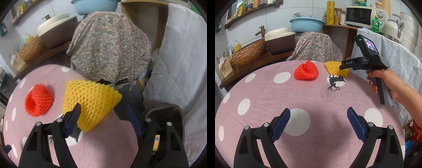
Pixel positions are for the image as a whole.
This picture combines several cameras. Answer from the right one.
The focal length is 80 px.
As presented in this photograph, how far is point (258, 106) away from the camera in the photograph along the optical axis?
0.599 feet

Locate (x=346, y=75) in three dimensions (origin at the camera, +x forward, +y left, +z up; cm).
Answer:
(28.7, -10.2, 4.3)

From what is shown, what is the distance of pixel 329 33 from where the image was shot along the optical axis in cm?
101.4

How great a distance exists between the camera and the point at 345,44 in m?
0.887

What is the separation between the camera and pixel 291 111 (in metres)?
0.182

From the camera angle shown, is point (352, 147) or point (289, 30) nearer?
point (352, 147)

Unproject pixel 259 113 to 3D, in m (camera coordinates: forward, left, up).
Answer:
(0.166, 0.168, -0.076)

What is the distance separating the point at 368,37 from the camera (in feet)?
1.392

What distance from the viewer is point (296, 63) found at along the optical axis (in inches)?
14.12

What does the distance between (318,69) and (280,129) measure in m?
0.278

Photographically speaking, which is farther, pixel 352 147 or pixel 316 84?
pixel 316 84

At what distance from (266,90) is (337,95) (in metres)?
0.232

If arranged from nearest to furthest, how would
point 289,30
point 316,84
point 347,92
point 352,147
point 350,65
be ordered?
point 352,147
point 350,65
point 347,92
point 316,84
point 289,30

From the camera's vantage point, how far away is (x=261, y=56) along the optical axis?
481mm

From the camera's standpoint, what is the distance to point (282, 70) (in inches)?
12.55

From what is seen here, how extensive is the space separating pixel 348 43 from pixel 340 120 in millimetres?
948

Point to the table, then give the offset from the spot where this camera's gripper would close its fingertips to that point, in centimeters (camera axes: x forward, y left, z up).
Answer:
(260,98), offset (7.4, 19.2, -0.3)

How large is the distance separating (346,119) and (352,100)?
0.065m
